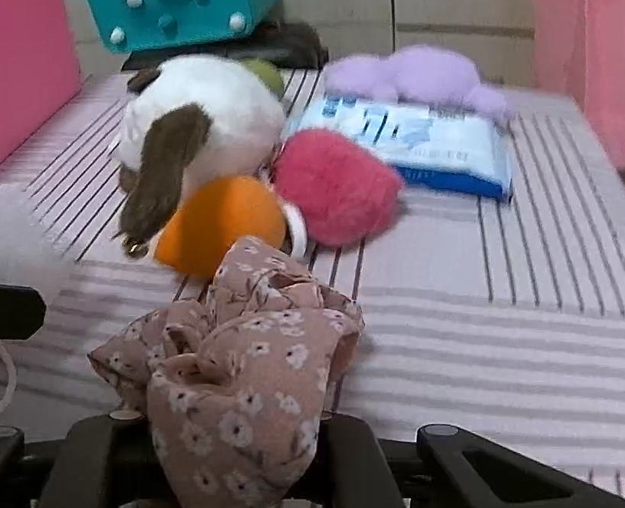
purple plush (x, y):
column 411, row 78
the tissue pack at pixel column 426, row 143/the surface at column 330, row 444 farther from lens:
The tissue pack at pixel column 426, row 143.
floral scrunchie (x, y):
column 235, row 370
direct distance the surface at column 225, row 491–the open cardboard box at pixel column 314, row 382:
Open cardboard box not found.
z offset the surface at column 67, row 80 from the surface at column 25, row 330:
24.7 centimetres.
